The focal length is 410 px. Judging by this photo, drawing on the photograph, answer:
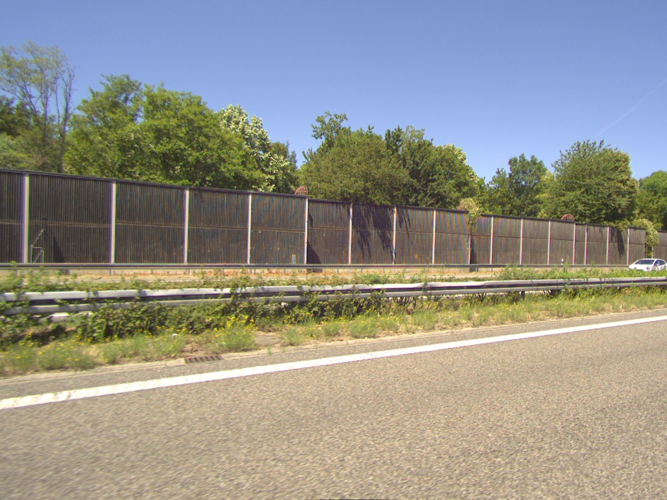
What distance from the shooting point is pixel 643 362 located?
18.3ft

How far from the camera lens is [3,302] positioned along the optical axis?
5.98 meters

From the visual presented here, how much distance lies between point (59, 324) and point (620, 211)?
61.0 metres

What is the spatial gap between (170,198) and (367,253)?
15.1 m

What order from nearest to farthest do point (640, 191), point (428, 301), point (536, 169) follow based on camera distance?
point (428, 301), point (640, 191), point (536, 169)

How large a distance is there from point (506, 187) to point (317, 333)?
7677 cm

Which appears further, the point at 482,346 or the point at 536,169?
the point at 536,169

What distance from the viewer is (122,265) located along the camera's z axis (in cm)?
2288

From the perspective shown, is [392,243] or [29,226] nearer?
[29,226]

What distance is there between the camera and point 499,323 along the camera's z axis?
8.75 m

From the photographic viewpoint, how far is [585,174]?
48.9 meters

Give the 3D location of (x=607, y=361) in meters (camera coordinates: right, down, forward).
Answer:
(3.96, 1.54, 5.72)

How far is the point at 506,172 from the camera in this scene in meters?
75.2

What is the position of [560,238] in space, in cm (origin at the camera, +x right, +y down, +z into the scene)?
(2495, -124, 4389)

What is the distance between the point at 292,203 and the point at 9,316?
23353 mm

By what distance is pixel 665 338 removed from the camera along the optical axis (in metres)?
7.20

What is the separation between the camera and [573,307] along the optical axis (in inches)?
406

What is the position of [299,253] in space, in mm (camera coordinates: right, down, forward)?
(-2391, 215, 29260)

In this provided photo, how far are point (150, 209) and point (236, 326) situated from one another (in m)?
21.6

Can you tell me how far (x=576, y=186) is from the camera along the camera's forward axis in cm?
5197

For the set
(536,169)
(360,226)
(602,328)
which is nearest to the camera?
(602,328)

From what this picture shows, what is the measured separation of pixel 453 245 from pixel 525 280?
25651 mm

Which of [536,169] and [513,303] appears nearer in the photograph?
[513,303]
